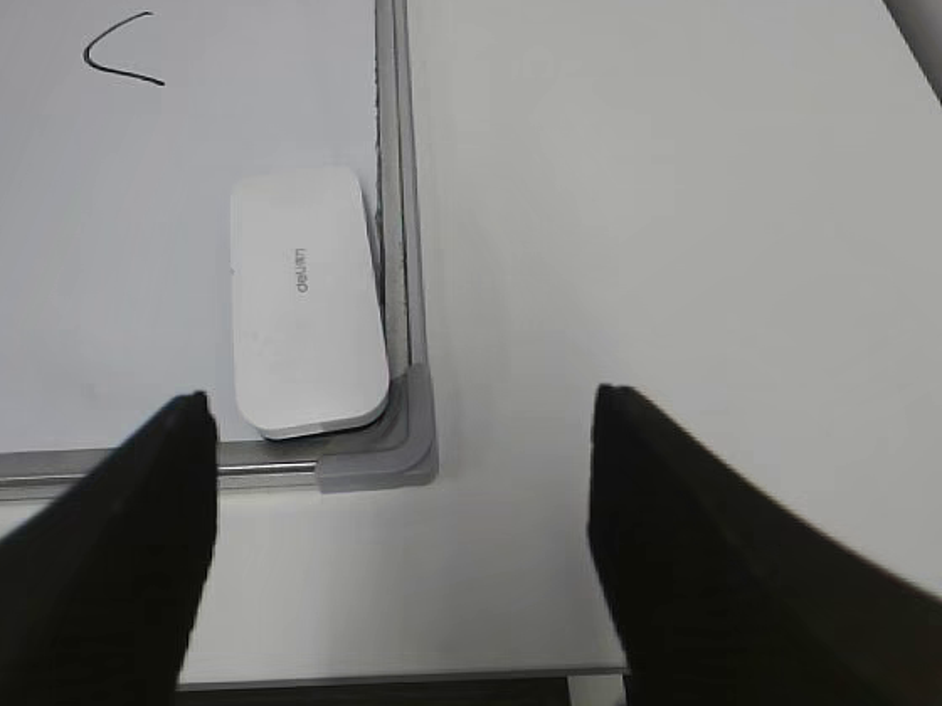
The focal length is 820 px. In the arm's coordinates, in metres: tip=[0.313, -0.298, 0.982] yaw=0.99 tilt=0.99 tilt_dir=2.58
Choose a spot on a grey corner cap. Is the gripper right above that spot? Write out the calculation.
Grey corner cap: at (392, 454)
Where the gripper would land: (405, 651)
Error right in the image ≈ -0.004 m
Error up in the image ≈ 0.070 m
Image right, in the arm's axes = (cos(yaw), sin(yaw)) = (cos(0.99), sin(0.99)) = (0.549, 0.836)
Image up, in the arm's axes = (-sin(yaw), cos(yaw)) = (-0.836, 0.549)
Move = error right × image right + error up × image up = -0.004 × (0.549, 0.836) + 0.070 × (-0.836, 0.549) = (-0.061, 0.035) m
Target = tip + move = (0.313, -0.298) + (-0.061, 0.035) = (0.252, -0.263) m
Distance to move = √((-0.061)² + 0.035²) = 0.070 m
Lined up (within 0.02 m)? 0.070 ≥ 0.02, so no
